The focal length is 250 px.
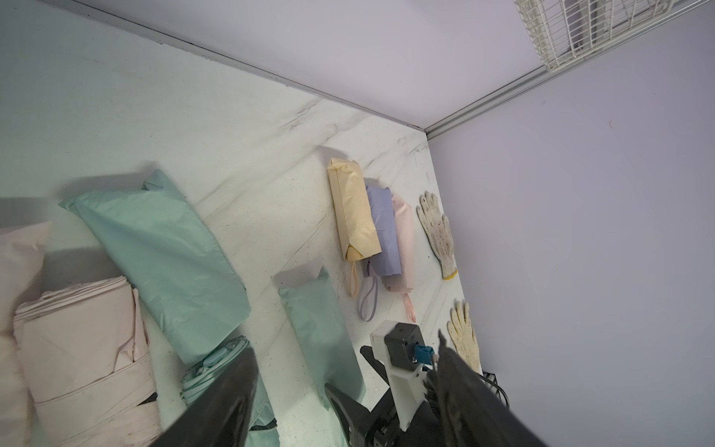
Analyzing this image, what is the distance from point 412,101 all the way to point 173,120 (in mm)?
523

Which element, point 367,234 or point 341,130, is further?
point 341,130

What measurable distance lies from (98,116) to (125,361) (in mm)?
217

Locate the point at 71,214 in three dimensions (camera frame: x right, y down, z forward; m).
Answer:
(-0.248, -0.005, 0.222)

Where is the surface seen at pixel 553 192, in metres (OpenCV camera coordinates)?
(0.505, -0.066, 0.630)

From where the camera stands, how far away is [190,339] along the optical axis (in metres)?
0.241

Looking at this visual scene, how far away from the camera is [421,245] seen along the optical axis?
61.9cm

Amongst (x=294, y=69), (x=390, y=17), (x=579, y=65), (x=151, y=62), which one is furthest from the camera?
(x=579, y=65)

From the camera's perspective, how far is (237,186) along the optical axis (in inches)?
12.97

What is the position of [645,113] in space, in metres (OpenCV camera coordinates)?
(0.613, -0.208, 0.524)

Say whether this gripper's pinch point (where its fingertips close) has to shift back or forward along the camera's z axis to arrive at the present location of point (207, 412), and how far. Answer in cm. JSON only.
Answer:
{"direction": "back", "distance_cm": 3.0}

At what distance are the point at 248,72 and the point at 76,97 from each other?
201 millimetres

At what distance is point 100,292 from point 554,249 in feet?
2.743

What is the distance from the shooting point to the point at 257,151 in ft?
1.179

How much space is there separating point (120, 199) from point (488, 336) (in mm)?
884

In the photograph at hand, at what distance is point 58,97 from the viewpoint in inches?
9.04

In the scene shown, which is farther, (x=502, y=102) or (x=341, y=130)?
(x=502, y=102)

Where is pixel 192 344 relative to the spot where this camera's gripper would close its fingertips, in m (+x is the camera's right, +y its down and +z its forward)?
(-0.154, 0.062, 0.147)

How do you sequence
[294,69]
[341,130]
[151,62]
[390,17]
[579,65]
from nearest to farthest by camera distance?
[151,62] → [390,17] → [294,69] → [341,130] → [579,65]

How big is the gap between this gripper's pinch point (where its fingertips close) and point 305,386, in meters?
0.295

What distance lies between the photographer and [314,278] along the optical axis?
0.381m

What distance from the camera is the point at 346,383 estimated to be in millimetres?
342

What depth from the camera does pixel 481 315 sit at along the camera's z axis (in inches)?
29.90

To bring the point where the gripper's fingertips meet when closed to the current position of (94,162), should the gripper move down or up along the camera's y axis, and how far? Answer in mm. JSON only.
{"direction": "up", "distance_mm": 102}

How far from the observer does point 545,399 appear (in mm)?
675

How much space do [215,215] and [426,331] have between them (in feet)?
1.586

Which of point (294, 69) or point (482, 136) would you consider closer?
point (294, 69)
